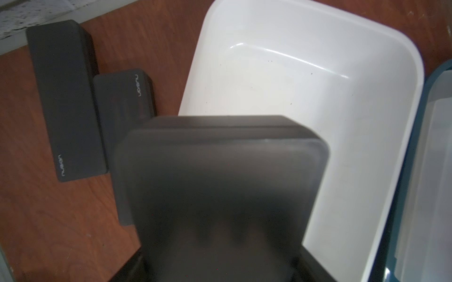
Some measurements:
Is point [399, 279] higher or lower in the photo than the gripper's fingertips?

Point [399, 279] is lower in the photo.

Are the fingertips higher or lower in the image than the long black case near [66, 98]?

In the image, the fingertips appear lower than the long black case near [66, 98].

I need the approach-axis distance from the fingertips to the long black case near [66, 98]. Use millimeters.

Approx. 157 mm.

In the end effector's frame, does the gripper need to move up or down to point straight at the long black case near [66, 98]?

Move up.

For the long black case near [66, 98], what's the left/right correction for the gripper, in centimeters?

It comes to 21.3 cm left.

